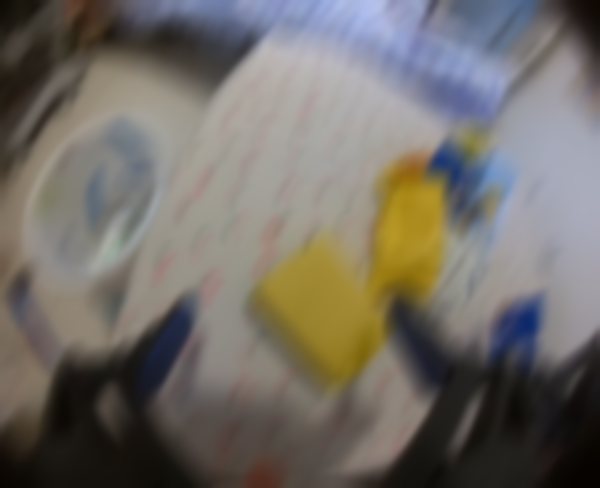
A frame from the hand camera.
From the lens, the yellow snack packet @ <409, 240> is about 17.2 cm away.
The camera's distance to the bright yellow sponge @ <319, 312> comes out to 13.0 cm.
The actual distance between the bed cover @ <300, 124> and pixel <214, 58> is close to 84.3 cm.
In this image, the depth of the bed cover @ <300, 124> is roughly 22.0 cm.
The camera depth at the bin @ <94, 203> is 25.7 cm.
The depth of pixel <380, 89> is 29.4 cm.
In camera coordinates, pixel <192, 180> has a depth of 18.0 cm.
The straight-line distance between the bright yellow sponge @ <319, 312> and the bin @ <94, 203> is 35.8 cm.
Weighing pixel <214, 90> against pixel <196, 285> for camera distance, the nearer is pixel <196, 285>.
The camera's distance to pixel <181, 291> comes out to 14.8 cm.
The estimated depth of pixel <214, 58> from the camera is 70.1 cm.
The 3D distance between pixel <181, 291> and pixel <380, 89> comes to 37.9 cm.
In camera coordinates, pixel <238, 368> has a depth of 13.5 cm.
